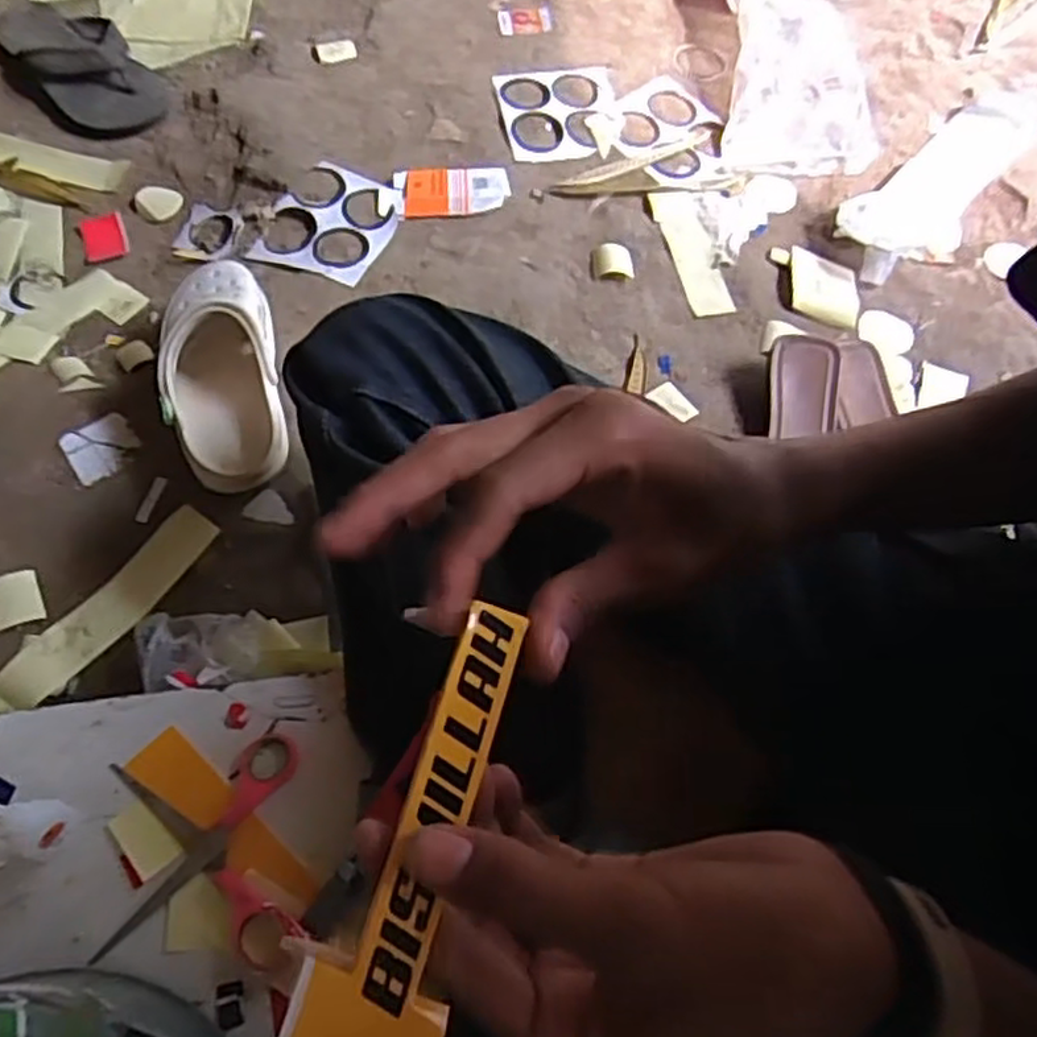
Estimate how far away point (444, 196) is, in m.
0.887
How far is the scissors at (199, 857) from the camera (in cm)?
49.9
